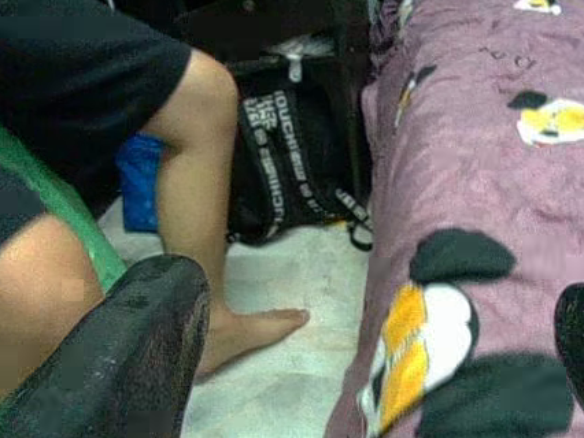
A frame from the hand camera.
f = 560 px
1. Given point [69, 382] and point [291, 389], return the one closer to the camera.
Point [69, 382].
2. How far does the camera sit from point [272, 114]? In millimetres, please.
1189 millimetres.
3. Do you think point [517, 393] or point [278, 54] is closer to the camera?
Point [517, 393].
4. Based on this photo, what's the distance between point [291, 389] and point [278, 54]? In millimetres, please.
643 millimetres.
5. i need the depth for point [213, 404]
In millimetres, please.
933 millimetres.
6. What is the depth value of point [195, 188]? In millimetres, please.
844 millimetres.
